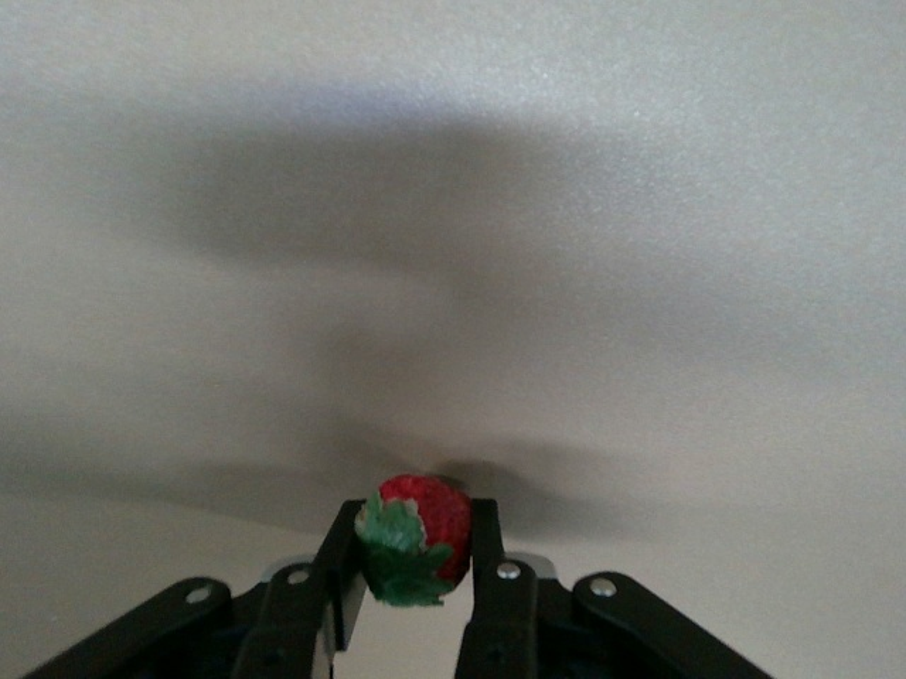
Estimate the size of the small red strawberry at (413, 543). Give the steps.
True size: about 3.1 cm
Endpoints: (413, 476), (413, 604)
Size in pixels = 604 - 476 = 128 px
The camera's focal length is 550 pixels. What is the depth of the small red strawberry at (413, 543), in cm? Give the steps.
Depth = focal length * true size / size in pixels = 550 * 3.1 / 128 = 13.3 cm
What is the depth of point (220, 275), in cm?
14.3
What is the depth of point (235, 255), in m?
0.141
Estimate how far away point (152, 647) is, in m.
0.097
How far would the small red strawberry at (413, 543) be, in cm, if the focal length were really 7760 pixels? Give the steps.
Depth = focal length * true size / size in pixels = 7760 * 3.1 / 128 = 187.9 cm
